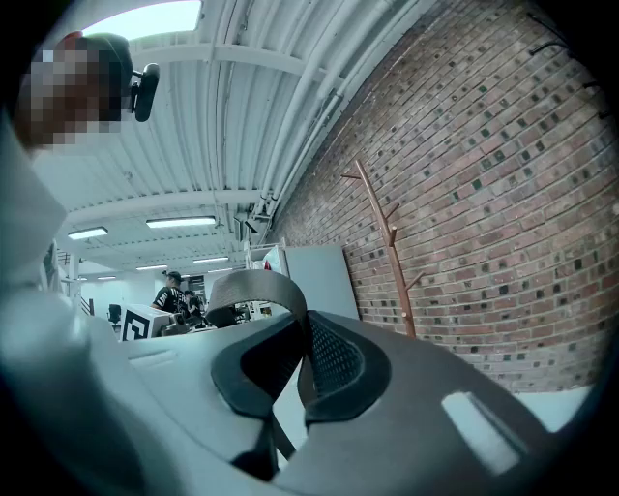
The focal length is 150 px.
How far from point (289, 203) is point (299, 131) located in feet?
3.92

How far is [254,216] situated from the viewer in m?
2.60

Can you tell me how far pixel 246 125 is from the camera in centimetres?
125.7

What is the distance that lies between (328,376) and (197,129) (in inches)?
81.04

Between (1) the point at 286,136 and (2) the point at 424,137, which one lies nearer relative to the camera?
(2) the point at 424,137

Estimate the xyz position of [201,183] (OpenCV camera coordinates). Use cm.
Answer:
(-168.4, -93.4, 185.7)

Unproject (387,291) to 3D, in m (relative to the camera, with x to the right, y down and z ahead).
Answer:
(0.516, 0.317, 0.886)

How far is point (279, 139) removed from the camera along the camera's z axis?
45.96 inches

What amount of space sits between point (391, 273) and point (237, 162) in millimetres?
2186

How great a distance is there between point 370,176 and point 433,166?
420 mm

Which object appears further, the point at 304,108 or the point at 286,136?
the point at 286,136

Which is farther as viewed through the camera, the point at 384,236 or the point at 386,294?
the point at 386,294

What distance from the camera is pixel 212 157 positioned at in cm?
148.5

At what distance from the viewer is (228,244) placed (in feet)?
13.19

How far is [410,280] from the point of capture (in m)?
0.74

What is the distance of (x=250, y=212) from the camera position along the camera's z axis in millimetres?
2920

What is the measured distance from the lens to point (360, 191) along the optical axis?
101.3 cm
